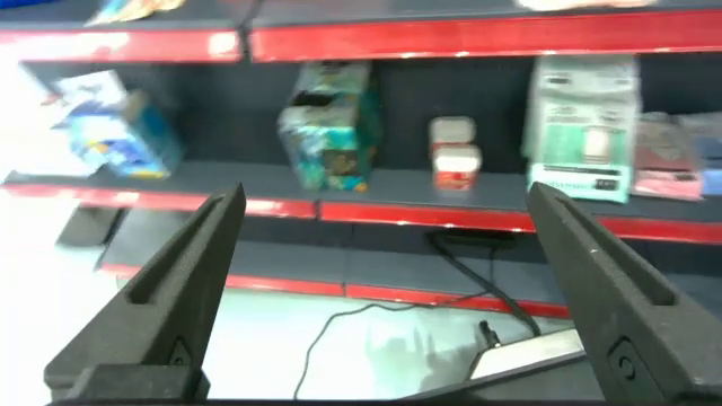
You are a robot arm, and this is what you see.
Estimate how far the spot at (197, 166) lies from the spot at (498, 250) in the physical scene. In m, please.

0.809 metres

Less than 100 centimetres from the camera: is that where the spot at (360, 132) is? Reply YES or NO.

YES

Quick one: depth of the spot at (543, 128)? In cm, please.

69.6 centimetres

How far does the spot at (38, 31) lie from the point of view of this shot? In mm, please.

510 millimetres

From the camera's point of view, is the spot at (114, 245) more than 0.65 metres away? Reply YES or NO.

YES

